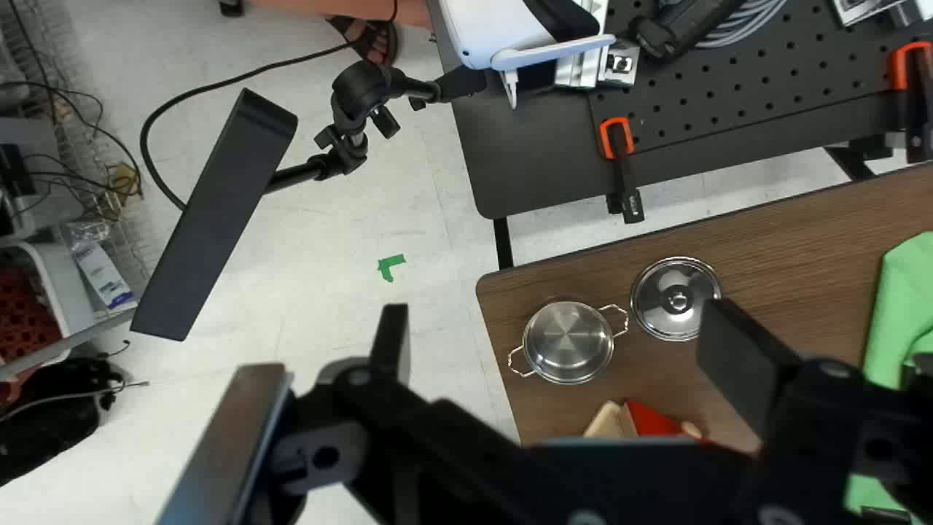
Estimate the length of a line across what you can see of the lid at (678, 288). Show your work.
True span ≈ 9.7 cm
Endpoints: (651, 333), (696, 259)
Apparent span = √((696 − 651)² + (333 − 259)²) = 87 px
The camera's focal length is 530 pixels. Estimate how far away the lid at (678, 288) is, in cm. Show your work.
Depth = focal length × true span ÷ apparent span = 530 × 9.7 ÷ 87 = 59.1 cm
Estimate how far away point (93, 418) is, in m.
1.678
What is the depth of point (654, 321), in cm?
61.0
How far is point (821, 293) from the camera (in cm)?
57.5
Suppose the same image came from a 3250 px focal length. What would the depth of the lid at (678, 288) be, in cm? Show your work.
Depth = focal length × true span ÷ apparent span = 3250 × 9.7 ÷ 87 = 362.4 cm
